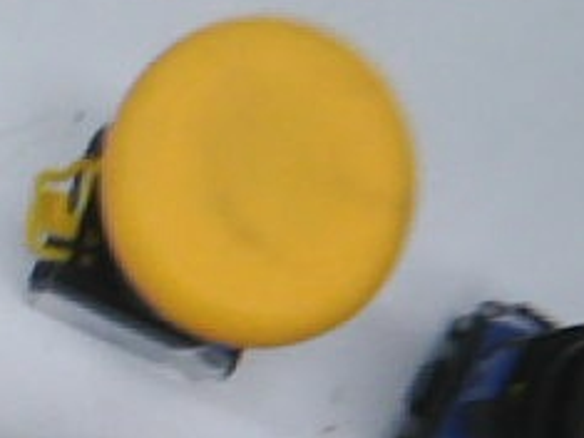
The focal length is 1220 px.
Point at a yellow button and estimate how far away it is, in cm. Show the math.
Pixel: (257, 185)
Edge pixels: (257, 18), (257, 344)
Span in pixels = 344 - 18 = 326 px
Physical span ≈ 3.8 cm
Depth = focal length * physical span / span in pixels = 1220 * 3.8 / 326 = 14.2 cm
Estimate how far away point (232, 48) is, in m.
0.143
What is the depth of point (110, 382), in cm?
21.4
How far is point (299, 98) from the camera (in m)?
0.144
